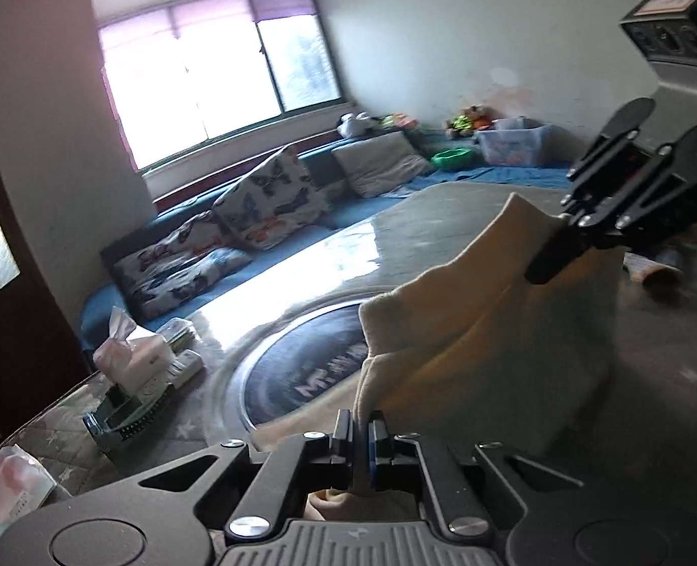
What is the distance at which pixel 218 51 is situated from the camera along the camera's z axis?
2.571 meters

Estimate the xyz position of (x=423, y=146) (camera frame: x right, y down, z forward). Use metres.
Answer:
(0.567, -1.061, 2.712)

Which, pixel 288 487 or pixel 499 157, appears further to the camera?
pixel 499 157

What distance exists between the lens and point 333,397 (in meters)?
0.331

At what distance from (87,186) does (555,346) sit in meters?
2.252

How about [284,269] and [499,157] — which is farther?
[499,157]

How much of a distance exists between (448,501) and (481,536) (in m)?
0.012

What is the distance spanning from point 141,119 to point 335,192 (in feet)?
5.388

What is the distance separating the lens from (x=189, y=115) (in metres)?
2.581

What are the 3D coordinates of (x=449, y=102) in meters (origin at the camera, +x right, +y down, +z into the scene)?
(0.736, -1.373, 2.507)

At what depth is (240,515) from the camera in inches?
2.30

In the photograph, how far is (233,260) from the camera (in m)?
1.791

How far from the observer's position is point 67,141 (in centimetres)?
154.4

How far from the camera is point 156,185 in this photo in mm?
2408

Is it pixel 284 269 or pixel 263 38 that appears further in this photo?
pixel 263 38

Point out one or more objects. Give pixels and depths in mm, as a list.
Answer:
- cream garment (489, 326): 174 mm

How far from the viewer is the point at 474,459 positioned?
0.084 m

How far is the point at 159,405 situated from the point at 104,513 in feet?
1.253
